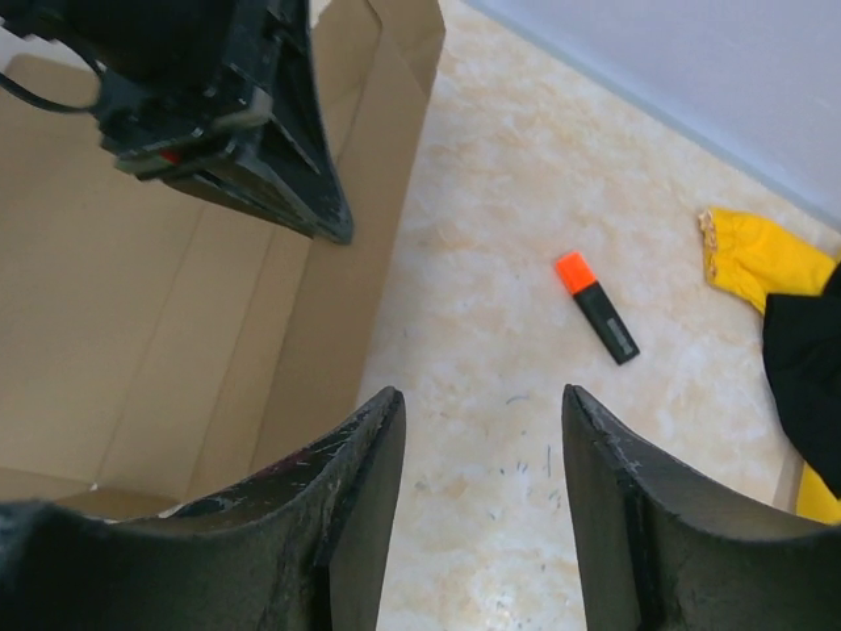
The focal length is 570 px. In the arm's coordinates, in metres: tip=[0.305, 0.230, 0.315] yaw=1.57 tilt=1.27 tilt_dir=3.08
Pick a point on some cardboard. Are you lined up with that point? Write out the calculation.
Cardboard: at (155, 325)
Going straight down, the gripper lands at: (399, 499)
Error right in the picture ≈ -0.189 m
Error up in the picture ≈ 0.118 m
Picture right, in the arm's axes = (cos(yaw), sin(yaw)) = (cos(1.57), sin(1.57)) = (0.001, 1.000)
Picture up, in the arm's axes = (-sin(yaw), cos(yaw)) = (-1.000, 0.001)
Move = error right * picture right + error up * picture up = -0.189 * (0.001, 1.000) + 0.118 * (-1.000, 0.001) = (-0.118, -0.189) m
Target = tip + move = (0.305, 0.230) + (-0.118, -0.189) = (0.187, 0.041) m
Distance to move = sqrt((-0.118)^2 + (-0.189)^2) = 0.223 m
Lined up (within 0.02 m)? 0.223 >= 0.02, so no
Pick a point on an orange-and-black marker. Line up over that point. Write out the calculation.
Orange-and-black marker: at (573, 268)
Going straight down, the gripper lands at: (399, 499)
Error right in the picture ≈ 0.134 m
Error up in the picture ≈ 0.195 m
Picture right, in the arm's axes = (cos(yaw), sin(yaw)) = (cos(1.57), sin(1.57)) = (0.001, 1.000)
Picture up, in the arm's axes = (-sin(yaw), cos(yaw)) = (-1.000, 0.001)
Move = error right * picture right + error up * picture up = 0.134 * (0.001, 1.000) + 0.195 * (-1.000, 0.001) = (-0.195, 0.134) m
Target = tip + move = (0.305, 0.230) + (-0.195, 0.134) = (0.110, 0.364) m
Distance to move = sqrt((-0.195)^2 + 0.134^2) = 0.237 m
Already lined up (within 0.02 m)? 0.237 >= 0.02, so no
